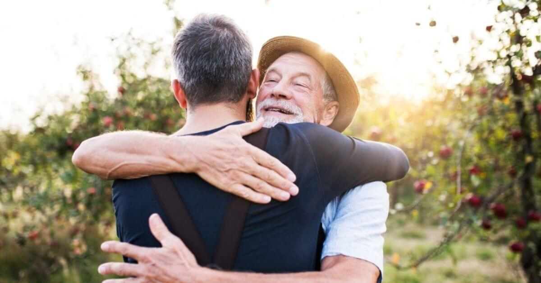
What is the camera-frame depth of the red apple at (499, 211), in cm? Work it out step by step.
Edge pixels: (491, 209), (506, 209)
True span parallel to the image plane ≈ 14.3 cm
Span in pixels = 506 − 491 = 15 px
Focal length ≈ 430 px
Depth = focal length × true span ÷ span in pixels = 430 × 14.3 ÷ 15 = 409.9 cm
